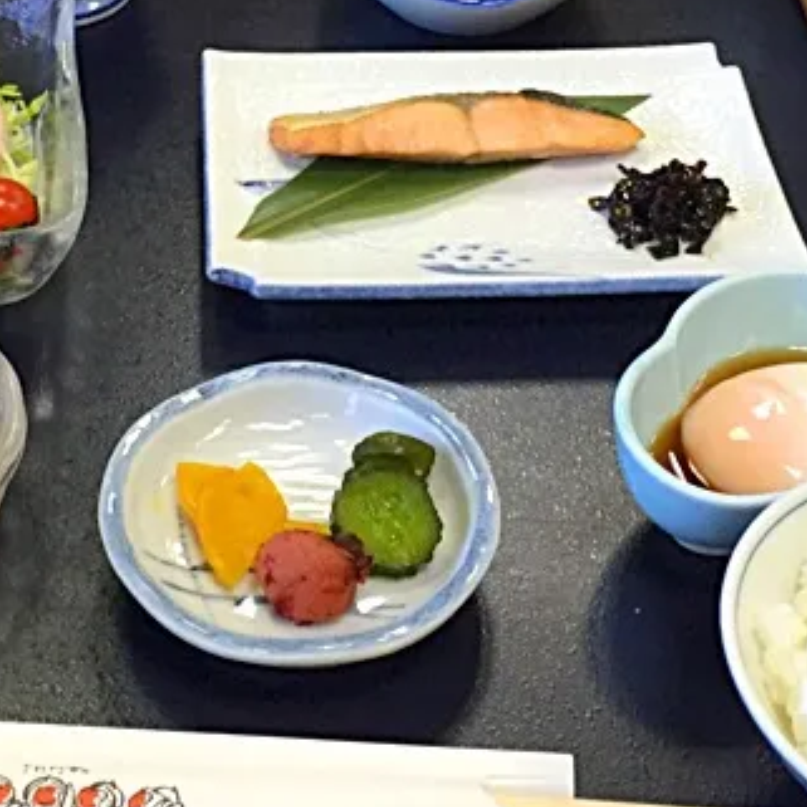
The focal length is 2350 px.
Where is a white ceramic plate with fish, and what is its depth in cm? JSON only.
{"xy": [509, 207], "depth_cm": 77.0}
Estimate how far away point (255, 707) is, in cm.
62.5
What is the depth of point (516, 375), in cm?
72.1
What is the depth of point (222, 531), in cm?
65.1
